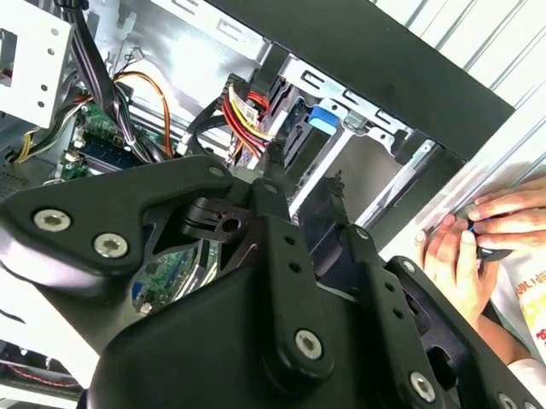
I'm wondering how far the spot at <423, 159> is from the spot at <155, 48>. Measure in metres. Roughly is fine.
0.26 m
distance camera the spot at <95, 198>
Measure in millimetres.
75 mm
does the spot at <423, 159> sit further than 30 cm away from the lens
no
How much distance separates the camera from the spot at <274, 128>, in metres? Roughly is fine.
0.21 m
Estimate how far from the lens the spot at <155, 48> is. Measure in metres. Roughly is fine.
0.31 m
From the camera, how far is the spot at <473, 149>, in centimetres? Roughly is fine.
19 cm
